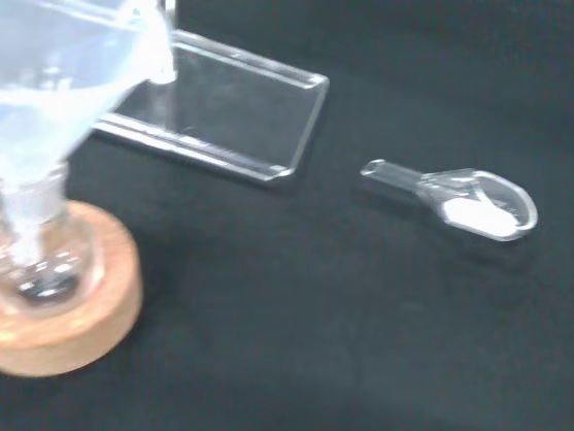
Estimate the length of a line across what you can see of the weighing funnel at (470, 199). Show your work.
True size ~ 11.2 cm
Edge pixels: (366, 165), (537, 221)
Size in the image = sqrt((537 - 366)**2 + (221 - 165)**2) = 180 px
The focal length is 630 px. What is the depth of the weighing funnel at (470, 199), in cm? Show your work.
Distance from the camera = focal length * true size / size in the image = 630 * 11.2 / 180 = 39.2 cm
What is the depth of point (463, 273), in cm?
36.1
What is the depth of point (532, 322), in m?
0.350
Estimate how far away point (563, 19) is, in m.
0.535
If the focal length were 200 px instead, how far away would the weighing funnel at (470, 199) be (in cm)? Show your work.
Distance from the camera = focal length * true size / size in the image = 200 * 11.2 / 180 = 12.4 cm
